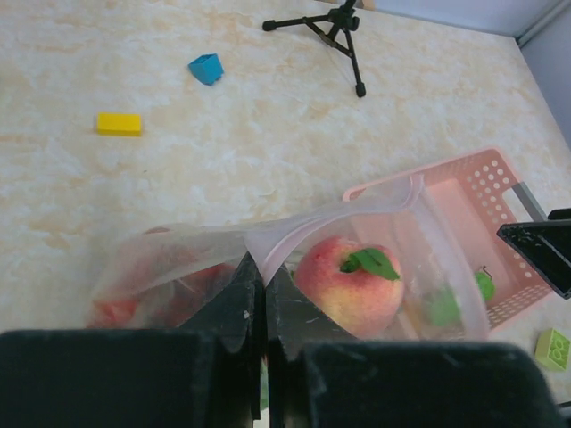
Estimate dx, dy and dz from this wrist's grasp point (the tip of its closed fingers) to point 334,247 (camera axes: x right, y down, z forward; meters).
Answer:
(0.036, 0.000, 0.076)

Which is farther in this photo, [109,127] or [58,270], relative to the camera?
[109,127]

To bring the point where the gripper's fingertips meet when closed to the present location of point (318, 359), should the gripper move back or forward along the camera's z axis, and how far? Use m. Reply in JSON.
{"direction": "back", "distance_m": 0.114}

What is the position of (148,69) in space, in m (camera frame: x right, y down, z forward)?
(-0.189, -0.198, 0.517)

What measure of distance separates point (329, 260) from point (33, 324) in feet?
1.015

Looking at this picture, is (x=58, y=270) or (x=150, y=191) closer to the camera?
(x=58, y=270)

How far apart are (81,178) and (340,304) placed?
348 mm

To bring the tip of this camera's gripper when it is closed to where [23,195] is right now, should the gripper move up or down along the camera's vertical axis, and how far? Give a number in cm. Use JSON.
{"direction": "up", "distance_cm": 3.9}

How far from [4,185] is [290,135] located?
35.8 cm

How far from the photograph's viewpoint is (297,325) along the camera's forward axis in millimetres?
83

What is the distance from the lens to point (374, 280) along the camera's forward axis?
0.221 meters

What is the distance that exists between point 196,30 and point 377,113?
312 millimetres

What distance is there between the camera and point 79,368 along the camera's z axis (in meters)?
0.031

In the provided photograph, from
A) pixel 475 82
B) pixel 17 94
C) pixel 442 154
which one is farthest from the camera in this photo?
pixel 475 82

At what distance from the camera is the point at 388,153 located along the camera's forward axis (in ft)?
1.995

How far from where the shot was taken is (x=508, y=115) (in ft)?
2.487

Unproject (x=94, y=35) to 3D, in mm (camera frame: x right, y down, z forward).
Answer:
(-263, -245, 510)

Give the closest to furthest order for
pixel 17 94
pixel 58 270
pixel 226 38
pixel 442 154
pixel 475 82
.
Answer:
pixel 58 270
pixel 17 94
pixel 226 38
pixel 442 154
pixel 475 82

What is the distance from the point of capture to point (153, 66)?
522 mm

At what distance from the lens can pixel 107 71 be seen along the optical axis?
49.4cm

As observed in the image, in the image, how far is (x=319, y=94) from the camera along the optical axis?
0.609 metres

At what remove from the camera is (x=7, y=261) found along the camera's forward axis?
36.8 centimetres

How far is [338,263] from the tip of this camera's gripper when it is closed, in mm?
83

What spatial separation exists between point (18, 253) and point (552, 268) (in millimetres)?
494

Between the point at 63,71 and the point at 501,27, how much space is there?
89.4 cm

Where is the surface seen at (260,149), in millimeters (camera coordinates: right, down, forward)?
(-36, -89, 528)
